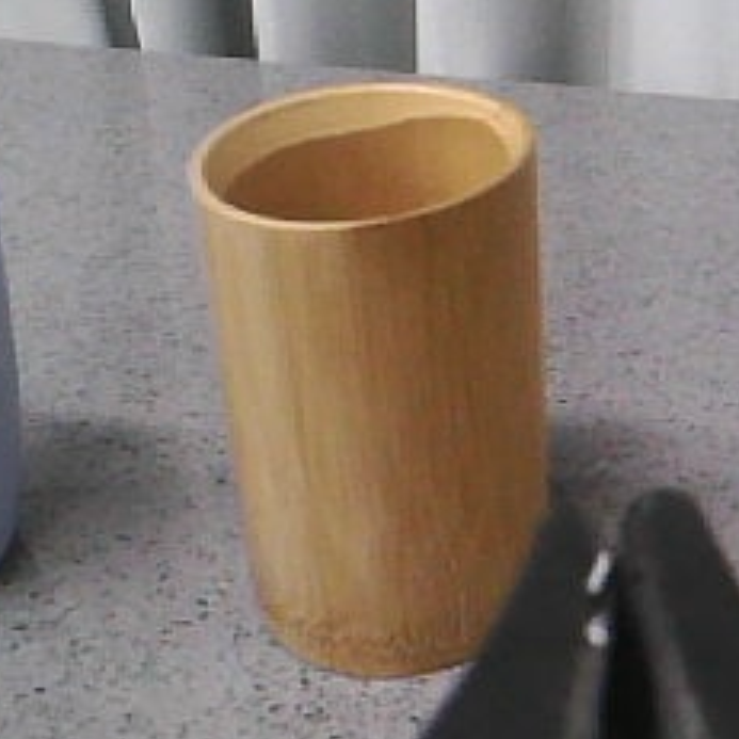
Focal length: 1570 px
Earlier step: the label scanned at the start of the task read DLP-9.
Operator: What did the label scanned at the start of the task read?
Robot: It read DLP-9.
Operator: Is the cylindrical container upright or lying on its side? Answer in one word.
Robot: Upright
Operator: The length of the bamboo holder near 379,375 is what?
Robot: about 0.149m
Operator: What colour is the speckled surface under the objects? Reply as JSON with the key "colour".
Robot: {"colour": "grey"}
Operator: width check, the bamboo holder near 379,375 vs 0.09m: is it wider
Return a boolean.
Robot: false
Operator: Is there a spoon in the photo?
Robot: No, there's no spoon.
